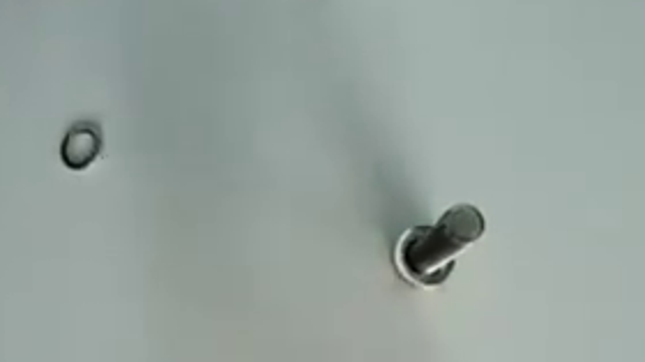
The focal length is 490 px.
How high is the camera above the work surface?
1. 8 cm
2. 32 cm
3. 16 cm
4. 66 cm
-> 3
